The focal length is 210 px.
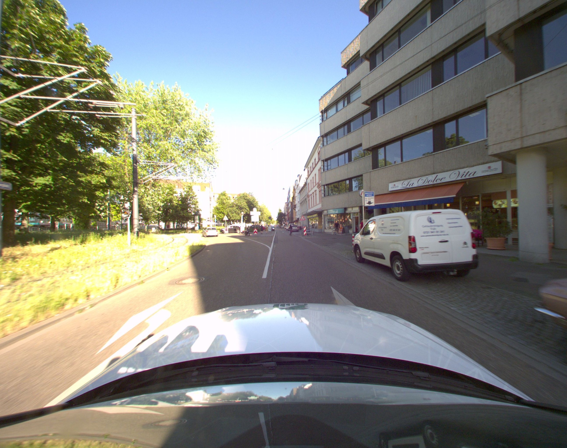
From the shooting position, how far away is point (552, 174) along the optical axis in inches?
366

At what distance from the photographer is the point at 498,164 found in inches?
407

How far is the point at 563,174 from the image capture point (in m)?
8.99

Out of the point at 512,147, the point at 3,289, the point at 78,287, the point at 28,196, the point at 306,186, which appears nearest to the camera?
the point at 78,287

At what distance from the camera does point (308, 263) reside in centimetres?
812

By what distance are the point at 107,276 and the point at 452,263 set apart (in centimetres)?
875

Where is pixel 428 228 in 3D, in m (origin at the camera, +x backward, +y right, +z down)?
(-5.21, 3.46, 0.15)

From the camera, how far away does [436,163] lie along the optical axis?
12855 mm

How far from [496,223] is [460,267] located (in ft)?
21.6

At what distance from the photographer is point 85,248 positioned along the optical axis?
10.9 meters

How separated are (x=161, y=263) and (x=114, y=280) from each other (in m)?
2.93

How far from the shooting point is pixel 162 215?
5788cm

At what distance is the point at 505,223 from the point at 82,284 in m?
15.2

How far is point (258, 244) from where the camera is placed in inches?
650

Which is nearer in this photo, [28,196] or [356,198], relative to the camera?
[28,196]

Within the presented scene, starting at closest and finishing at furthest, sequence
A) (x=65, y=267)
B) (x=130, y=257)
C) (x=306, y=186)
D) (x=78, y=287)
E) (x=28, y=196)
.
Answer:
(x=78, y=287) → (x=65, y=267) → (x=130, y=257) → (x=28, y=196) → (x=306, y=186)

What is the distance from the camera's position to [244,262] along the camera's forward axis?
8.71 metres

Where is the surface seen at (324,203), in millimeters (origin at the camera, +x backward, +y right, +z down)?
(-33320, 5753, -2897)

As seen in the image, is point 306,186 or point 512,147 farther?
point 306,186

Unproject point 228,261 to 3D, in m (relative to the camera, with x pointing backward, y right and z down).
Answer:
(-8.98, -2.50, 1.62)

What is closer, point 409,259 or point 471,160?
point 409,259

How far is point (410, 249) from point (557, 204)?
971 cm

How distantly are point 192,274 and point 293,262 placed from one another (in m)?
3.67
